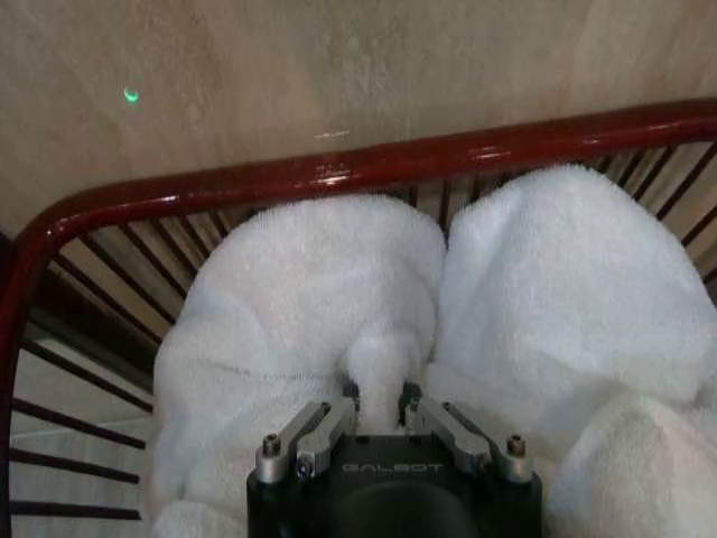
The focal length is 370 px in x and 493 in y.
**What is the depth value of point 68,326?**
0.293 m

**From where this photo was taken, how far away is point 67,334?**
0.296 m

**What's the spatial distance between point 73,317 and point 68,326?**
0.006 m

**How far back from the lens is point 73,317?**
0.294 m

